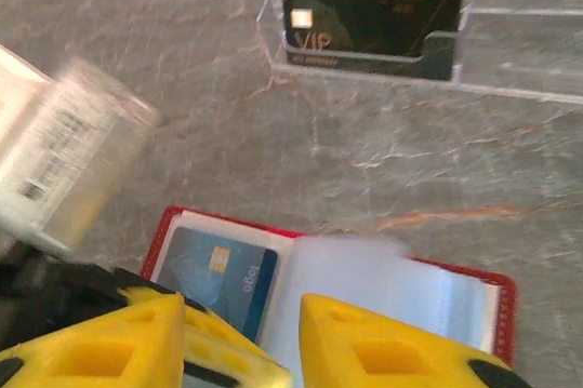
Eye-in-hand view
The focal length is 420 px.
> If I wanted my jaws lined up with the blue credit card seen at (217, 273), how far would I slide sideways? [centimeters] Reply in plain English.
My estimate is 1.2 centimeters to the left.
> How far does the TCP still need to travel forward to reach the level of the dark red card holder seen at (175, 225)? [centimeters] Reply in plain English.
That'd be 11.5 centimeters.
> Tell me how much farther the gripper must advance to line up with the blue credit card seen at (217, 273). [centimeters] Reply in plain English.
Roughly 8.4 centimeters.
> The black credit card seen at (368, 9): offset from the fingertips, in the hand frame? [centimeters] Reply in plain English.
Looks like 5.8 centimeters to the right, 4.8 centimeters up and 13.8 centimeters forward.
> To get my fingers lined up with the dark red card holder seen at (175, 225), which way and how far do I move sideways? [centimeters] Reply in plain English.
3.5 centimeters to the left, approximately.
